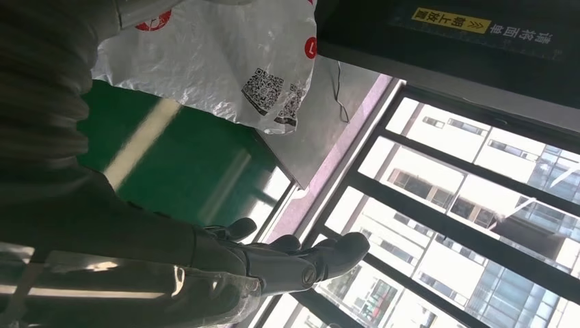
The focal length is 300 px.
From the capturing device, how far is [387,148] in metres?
2.131

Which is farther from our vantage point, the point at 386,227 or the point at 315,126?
the point at 386,227

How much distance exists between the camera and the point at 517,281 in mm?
1571

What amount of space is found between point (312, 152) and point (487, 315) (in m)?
1.653

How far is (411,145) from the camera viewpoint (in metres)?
2.135

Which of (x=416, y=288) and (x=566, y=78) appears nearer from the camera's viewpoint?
(x=566, y=78)

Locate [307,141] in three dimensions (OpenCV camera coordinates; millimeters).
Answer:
(30, -46, 500)

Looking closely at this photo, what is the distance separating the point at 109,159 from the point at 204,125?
10.9 cm

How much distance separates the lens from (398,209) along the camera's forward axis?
1.851 metres

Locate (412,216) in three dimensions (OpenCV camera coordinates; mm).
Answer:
(762, 299, 1817)

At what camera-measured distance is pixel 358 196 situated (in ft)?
6.432

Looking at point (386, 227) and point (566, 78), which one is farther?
point (386, 227)

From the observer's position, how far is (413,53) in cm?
30.2

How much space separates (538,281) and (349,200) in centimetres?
108.3

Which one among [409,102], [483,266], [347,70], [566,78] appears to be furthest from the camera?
[409,102]

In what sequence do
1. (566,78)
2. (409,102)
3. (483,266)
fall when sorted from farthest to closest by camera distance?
(409,102), (483,266), (566,78)

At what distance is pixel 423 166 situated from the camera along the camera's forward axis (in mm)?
2058

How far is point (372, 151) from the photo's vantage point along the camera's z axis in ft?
6.982

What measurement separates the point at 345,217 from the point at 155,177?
168.9 cm

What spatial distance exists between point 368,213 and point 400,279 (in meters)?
0.426

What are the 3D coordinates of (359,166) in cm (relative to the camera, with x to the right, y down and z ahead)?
(48.2, -1.2, 203.2)

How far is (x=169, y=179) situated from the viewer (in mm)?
340

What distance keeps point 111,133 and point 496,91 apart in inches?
13.80
